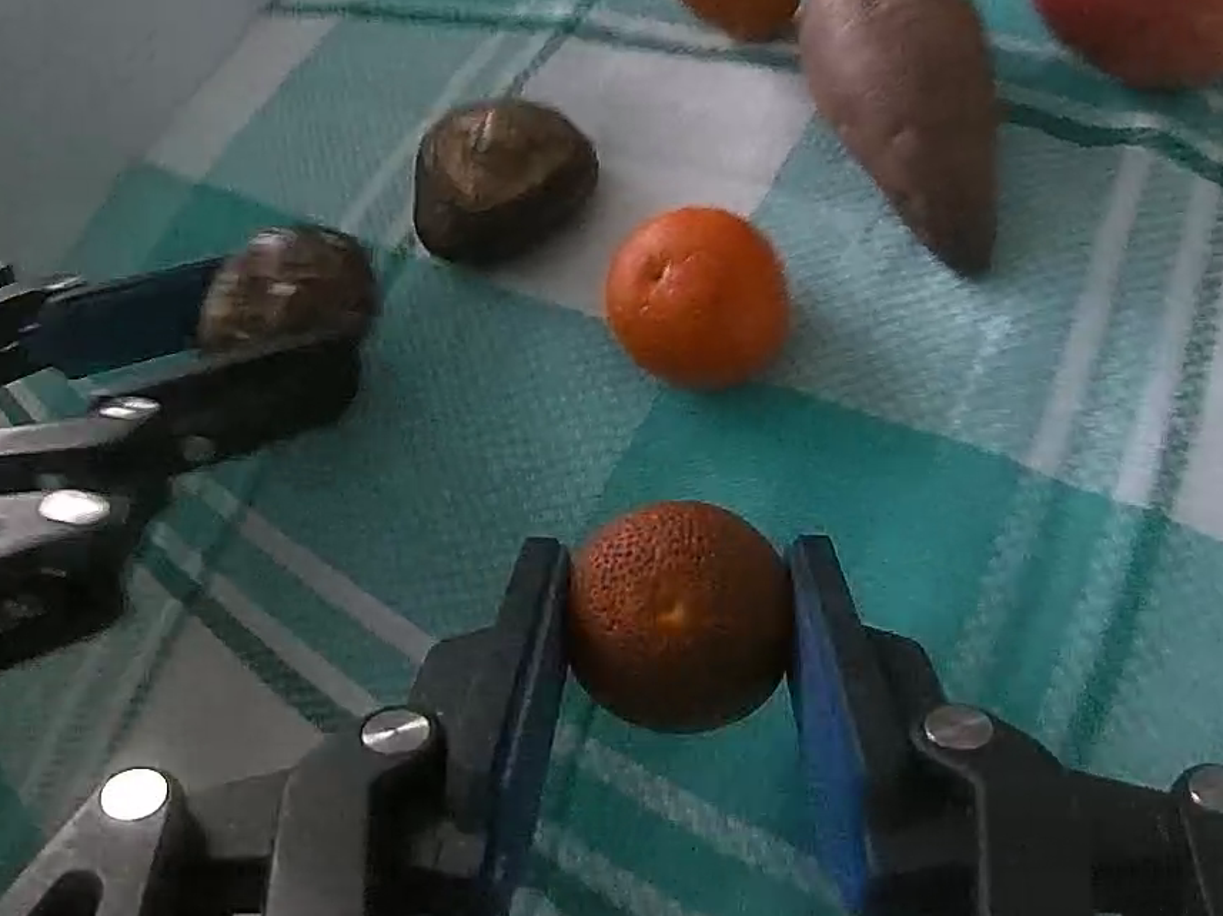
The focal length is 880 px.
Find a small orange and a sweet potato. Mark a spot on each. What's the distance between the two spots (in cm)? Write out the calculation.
Small orange: pixel (694, 294), depth ≈ 14.7 cm
Sweet potato: pixel (891, 37), depth ≈ 15.6 cm
Difference in the image plane ≈ 6.2 cm
Depth difference = 15.6 - 14.7 = 0.9 cm
Straight-line distance = sqrt(difference in the image plane^2 + depth difference^2) = sqrt(6.2^2 + 0.9^2) = 6.3 cm
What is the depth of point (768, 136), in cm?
19.2
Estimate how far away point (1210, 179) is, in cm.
15.5
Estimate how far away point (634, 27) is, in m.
0.22
